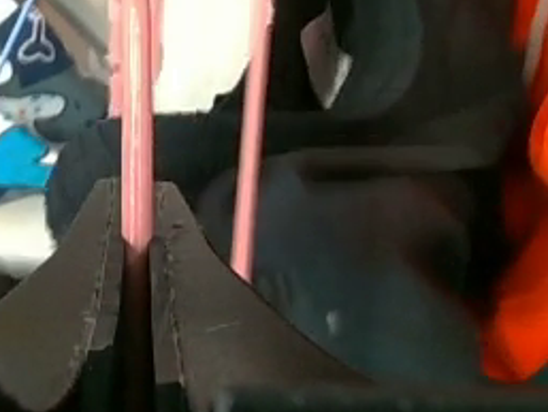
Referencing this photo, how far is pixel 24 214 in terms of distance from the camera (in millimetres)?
610

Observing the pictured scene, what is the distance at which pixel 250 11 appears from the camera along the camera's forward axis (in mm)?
684

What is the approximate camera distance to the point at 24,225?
607mm

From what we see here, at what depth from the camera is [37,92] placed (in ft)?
1.816

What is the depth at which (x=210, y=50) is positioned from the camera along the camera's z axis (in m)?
0.685

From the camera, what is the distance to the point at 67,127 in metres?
0.568

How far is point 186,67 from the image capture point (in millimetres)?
684
